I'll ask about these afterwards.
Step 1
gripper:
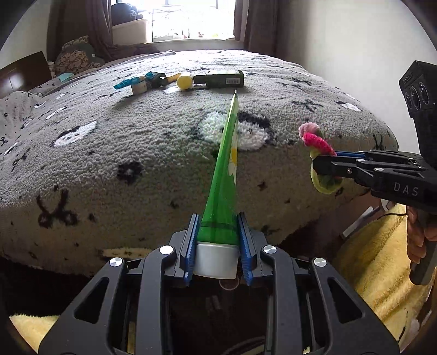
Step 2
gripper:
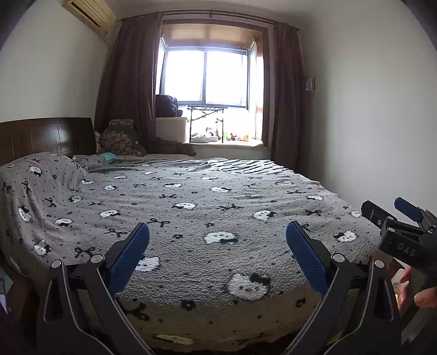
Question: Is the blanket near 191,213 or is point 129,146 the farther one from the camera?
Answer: point 129,146

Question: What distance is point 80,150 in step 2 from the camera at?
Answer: 49.1 inches

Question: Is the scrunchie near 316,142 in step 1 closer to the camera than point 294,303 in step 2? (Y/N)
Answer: Y

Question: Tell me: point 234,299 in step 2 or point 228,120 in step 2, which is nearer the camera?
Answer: point 234,299 in step 2

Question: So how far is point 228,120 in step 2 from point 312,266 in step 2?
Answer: 106.5 inches

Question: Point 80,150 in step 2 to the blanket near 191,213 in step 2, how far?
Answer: 58.3 inches

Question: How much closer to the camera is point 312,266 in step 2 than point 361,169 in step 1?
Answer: 0.9 inches

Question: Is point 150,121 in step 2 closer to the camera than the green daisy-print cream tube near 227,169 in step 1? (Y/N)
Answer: N

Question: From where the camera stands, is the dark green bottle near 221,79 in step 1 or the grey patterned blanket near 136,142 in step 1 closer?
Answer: the grey patterned blanket

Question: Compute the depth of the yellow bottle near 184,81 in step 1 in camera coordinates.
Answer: 11.5 inches

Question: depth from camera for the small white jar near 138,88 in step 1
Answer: 11.6 inches

